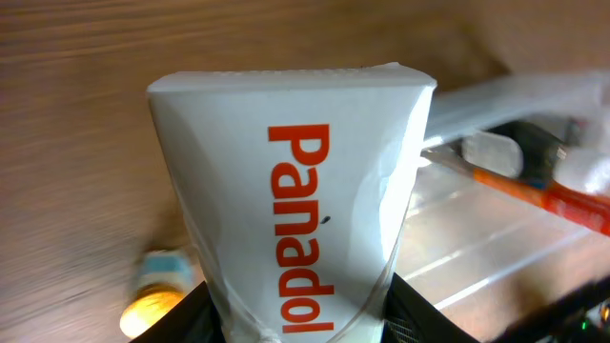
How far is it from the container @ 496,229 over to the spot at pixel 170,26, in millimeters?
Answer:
About 404 millimeters
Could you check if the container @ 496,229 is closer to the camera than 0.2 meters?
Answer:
No
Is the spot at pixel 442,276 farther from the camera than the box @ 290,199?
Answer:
Yes
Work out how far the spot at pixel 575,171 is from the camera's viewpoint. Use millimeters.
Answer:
About 207 millimeters
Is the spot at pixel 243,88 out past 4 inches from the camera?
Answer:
No
